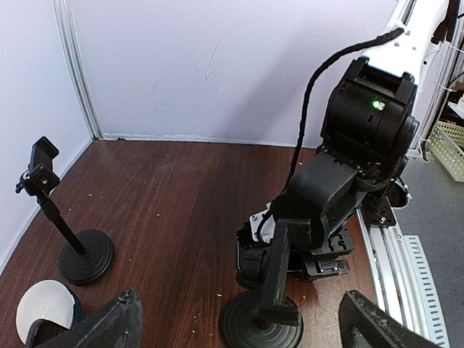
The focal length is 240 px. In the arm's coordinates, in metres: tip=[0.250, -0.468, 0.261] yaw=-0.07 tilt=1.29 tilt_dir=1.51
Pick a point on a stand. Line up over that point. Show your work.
Stand: pixel (85, 260)
Going straight down, the gripper lands: below the picture
Offset right in the picture: about -0.268 m
Offset up in the picture: about 0.135 m
Picture right, in the arm's axes = (cos(yaw), sin(yaw)) = (cos(-0.07), sin(-0.07)) = (0.998, -0.070)
Picture up, in the arm's axes = (-sin(yaw), cos(yaw)) = (0.070, 0.998)
Move = offset right * picture right + offset up * picture up = -0.268 * (0.998, -0.070) + 0.135 * (0.070, 0.998) = (-0.258, 0.153) m
New position = tip + move = (0.250, -0.468) + (-0.258, 0.153) = (-0.008, -0.315) m
Distance to move = sqrt((-0.258)^2 + 0.153^2) = 0.300 m
Lined up to begin with (within 0.02 m)? 0.300 >= 0.02, so no
